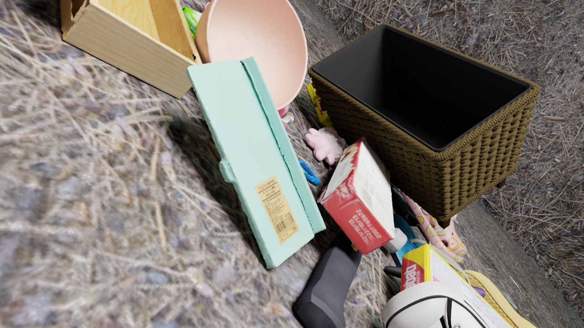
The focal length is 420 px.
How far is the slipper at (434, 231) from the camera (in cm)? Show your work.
Edges: (402, 192), (460, 262)
Real size across the view ≈ 19.3 cm
Apparent size = √((460 − 402)² + (262 − 192)²) = 91 px
Depth = focal length × real size ÷ apparent size = 420 × 19.3 ÷ 91 = 89.1 cm
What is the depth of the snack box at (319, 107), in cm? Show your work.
Edges: (309, 83), (332, 128)
Real size across the view ≈ 10.7 cm
Apparent size = √((332 − 309)² + (128 − 83)²) = 51 px
Depth = focal length × real size ÷ apparent size = 420 × 10.7 ÷ 51 = 88.1 cm
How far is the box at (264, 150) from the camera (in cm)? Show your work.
Edges: (211, 63), (293, 255)
Real size across the view ≈ 20.2 cm
Apparent size = √((293 − 211)² + (255 − 63)²) = 209 px
Depth = focal length × real size ÷ apparent size = 420 × 20.2 ÷ 209 = 40.6 cm
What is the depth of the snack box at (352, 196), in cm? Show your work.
Edges: (337, 164), (394, 237)
Real size across the view ≈ 12.0 cm
Apparent size = √((394 − 337)² + (237 − 164)²) = 93 px
Depth = focal length × real size ÷ apparent size = 420 × 12.0 ÷ 93 = 54.2 cm
